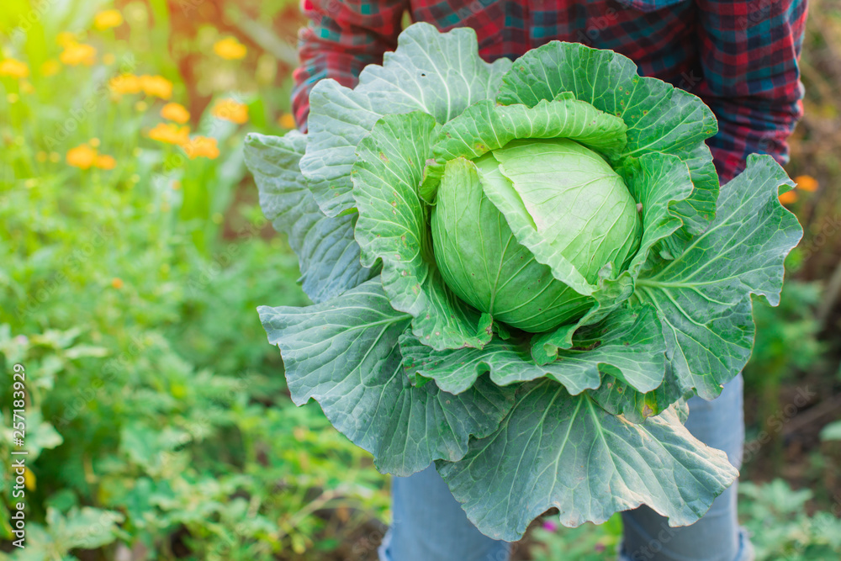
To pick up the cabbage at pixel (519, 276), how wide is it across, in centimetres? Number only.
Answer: 48.1
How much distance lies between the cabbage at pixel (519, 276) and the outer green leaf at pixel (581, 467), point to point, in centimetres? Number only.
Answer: 16.2
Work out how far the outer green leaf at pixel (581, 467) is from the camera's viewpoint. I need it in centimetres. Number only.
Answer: 69.0
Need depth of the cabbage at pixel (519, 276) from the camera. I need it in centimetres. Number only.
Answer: 68.6
